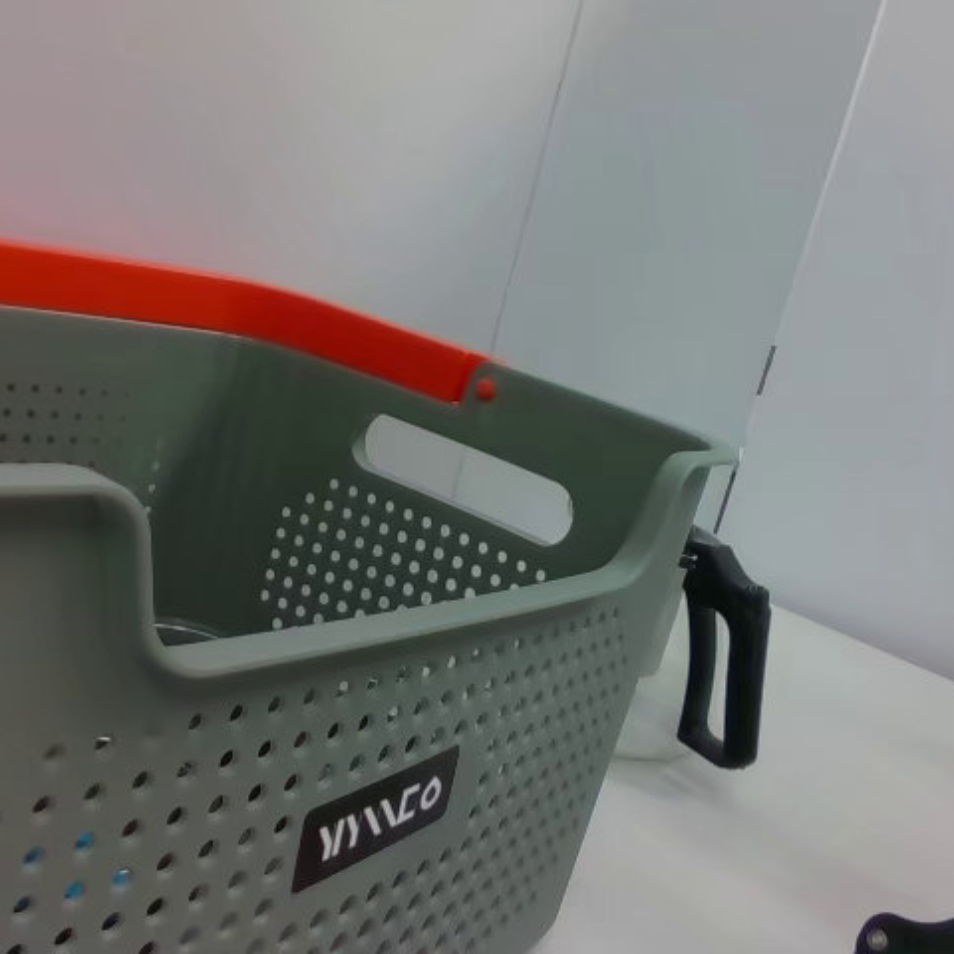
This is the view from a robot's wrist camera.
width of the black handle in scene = 4.0 cm
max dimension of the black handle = 10.9 cm
